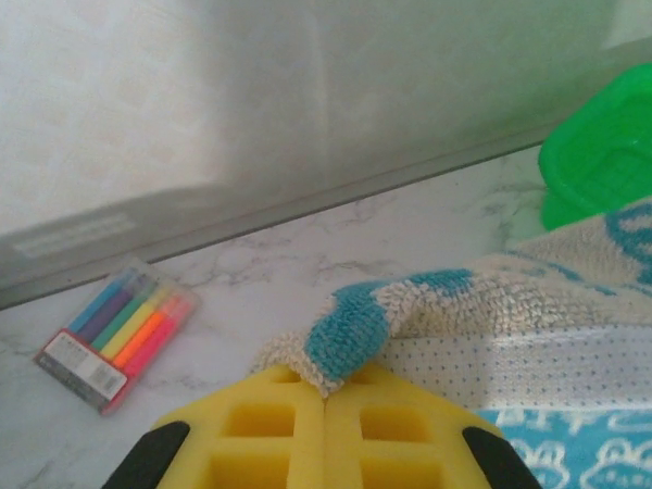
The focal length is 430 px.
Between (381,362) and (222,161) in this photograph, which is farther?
(222,161)

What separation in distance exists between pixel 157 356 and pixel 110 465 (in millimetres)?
100

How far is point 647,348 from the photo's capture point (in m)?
0.089

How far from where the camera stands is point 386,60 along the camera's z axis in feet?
1.304

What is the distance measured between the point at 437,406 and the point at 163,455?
0.141ft

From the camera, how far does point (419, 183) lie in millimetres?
525

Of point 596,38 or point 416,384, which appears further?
point 596,38

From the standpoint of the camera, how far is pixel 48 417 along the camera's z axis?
39.0 centimetres

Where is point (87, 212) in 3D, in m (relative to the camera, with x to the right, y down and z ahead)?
(-0.240, -0.032, 0.424)

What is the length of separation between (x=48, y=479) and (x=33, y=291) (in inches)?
7.75

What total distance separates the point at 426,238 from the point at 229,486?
44.3cm

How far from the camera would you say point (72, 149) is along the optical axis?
0.358 m

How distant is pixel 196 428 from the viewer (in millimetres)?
64

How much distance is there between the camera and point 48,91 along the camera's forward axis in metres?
0.310

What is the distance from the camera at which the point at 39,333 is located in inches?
17.03

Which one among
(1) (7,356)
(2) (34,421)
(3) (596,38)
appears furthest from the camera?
(3) (596,38)

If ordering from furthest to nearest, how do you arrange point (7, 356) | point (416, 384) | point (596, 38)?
point (596, 38) > point (7, 356) > point (416, 384)

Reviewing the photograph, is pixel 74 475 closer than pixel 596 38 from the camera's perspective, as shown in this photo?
Yes

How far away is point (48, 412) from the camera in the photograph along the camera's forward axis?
39.3 centimetres

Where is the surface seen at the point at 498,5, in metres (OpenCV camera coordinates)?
(0.159, -0.220, 0.391)

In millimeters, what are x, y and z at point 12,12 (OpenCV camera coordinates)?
(-195, -144, 262)

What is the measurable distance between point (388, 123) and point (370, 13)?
13.7 cm

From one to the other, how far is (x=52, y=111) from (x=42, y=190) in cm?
9.3
